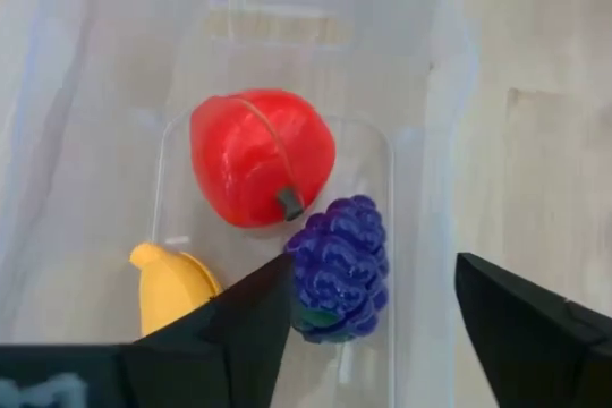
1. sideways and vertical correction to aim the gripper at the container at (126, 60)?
122 mm left and 60 mm up
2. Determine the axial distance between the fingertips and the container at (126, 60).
109 mm
